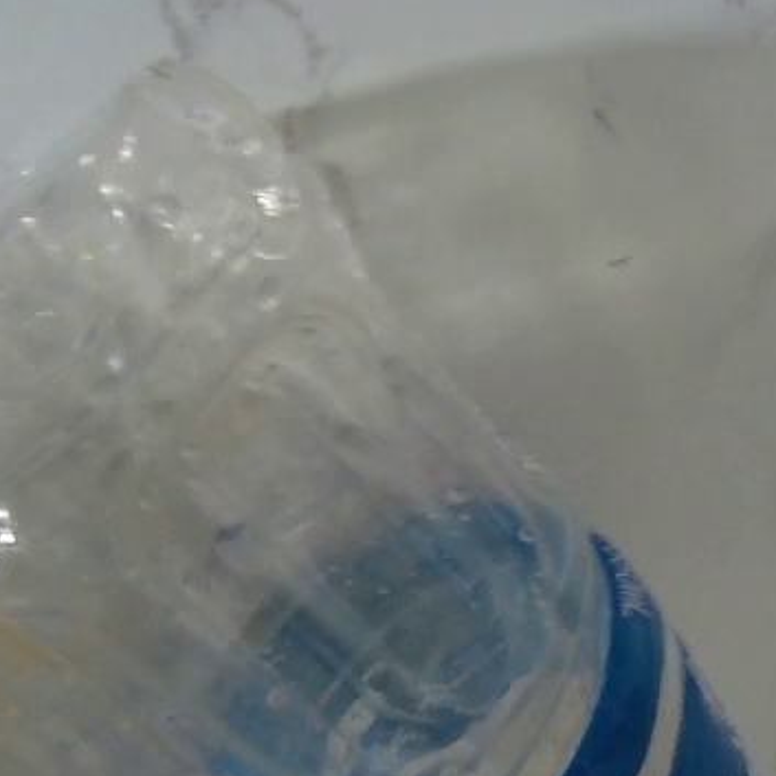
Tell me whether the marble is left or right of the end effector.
Right

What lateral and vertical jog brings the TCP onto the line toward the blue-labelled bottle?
3.3 centimetres left and 0.5 centimetres up

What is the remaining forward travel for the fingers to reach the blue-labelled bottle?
2.6 centimetres

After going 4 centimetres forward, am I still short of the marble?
Yes

